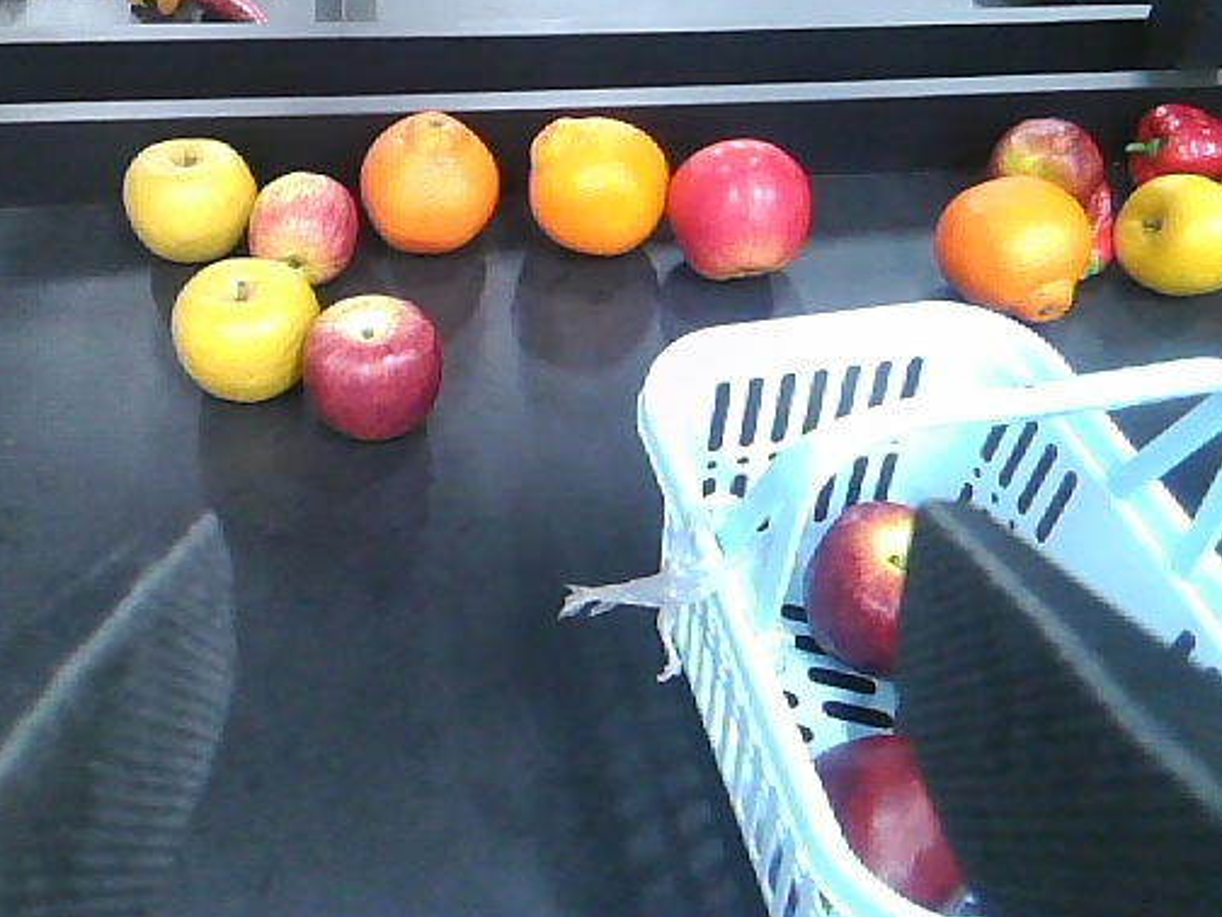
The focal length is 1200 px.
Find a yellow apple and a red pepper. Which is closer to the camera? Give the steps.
Yellow apple: at (192, 190), depth ≈ 74.6 cm
Red pepper: at (1184, 137), depth ≈ 86.1 cm
Compare the depths: 74.6 < 86.1
Closer to the camera: yellow apple
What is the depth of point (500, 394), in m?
0.713
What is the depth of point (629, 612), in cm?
60.0
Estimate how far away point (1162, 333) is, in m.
0.790
